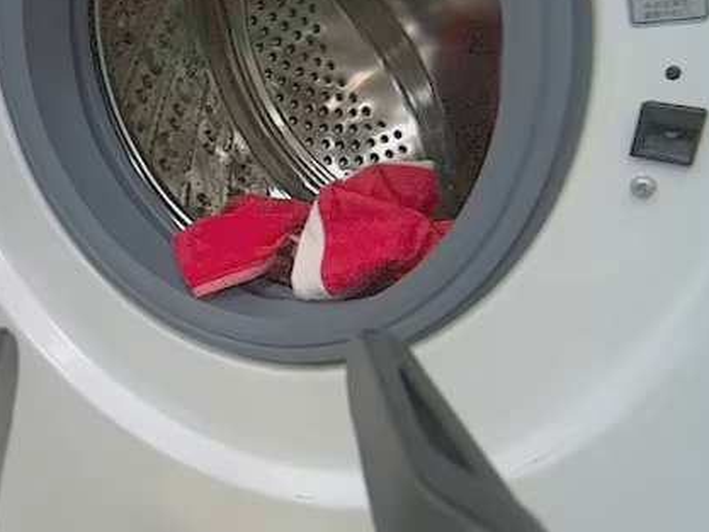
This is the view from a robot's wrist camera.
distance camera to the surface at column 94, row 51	21 inches
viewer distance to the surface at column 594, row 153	14 inches
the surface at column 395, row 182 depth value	20 inches
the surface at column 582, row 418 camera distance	15 inches
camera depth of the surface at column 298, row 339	18 inches
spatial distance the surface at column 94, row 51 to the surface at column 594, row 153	13 inches
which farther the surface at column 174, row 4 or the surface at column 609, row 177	The surface at column 174, row 4
